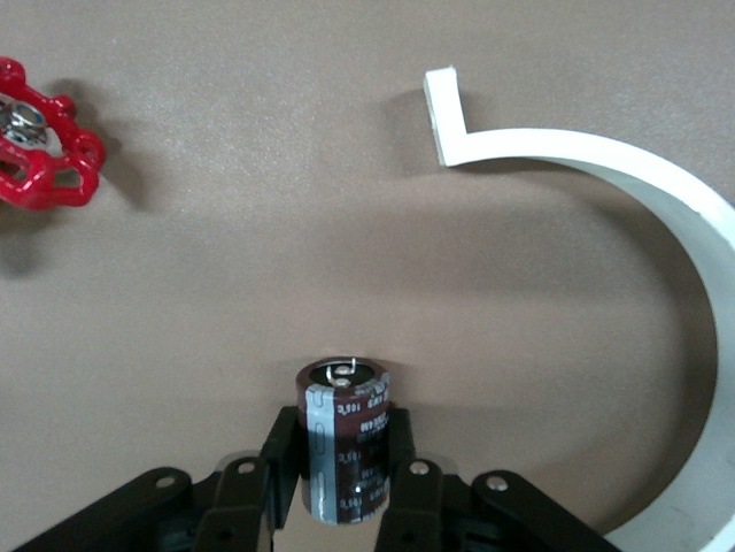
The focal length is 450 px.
### After a 180-degree roll of the camera about its lens axis, is the white curved bracket pictured to the right or left of the capacitor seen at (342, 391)?
Left.

### If a detector's box for the white curved bracket landed squarely on the capacitor, is the box displaced to the right or left of where it belongs?
Left.

### Which side edge, left or right, could the red valve reach with the shorter sideways trip?
Left.

